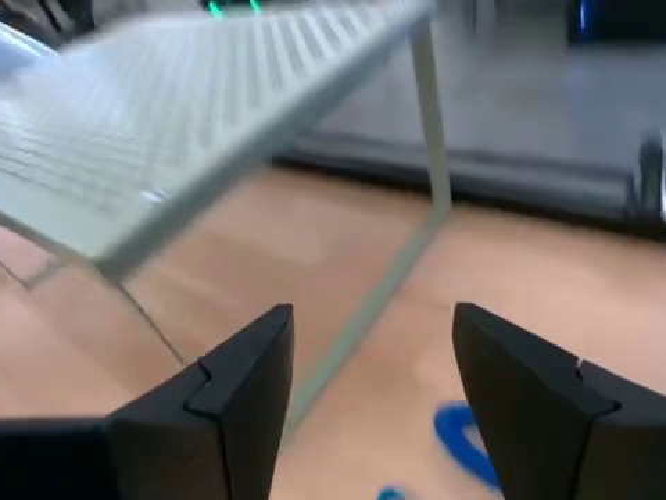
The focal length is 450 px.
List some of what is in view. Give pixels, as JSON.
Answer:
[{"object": "blue band", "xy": [464, 438]}]

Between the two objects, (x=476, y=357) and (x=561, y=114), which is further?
(x=561, y=114)

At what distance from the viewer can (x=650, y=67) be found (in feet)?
6.766

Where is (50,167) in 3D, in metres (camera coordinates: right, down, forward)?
(-0.128, -0.037, 0.203)

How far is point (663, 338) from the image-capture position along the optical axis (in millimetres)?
233

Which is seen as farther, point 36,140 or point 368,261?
point 368,261

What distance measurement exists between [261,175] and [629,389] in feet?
1.377

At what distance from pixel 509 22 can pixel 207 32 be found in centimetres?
293.8

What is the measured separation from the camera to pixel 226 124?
7.47 inches

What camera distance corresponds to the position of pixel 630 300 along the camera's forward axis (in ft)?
0.833

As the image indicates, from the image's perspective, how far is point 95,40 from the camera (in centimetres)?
40.4

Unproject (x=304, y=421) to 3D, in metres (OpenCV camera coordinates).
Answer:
(-0.016, 0.094, 0.249)

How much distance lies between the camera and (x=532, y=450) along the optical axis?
2.89 inches

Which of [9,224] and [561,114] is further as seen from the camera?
[561,114]

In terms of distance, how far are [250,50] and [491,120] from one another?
6.517 feet

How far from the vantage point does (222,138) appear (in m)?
0.179

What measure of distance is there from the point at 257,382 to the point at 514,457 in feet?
0.155

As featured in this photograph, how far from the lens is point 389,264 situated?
32.2 cm
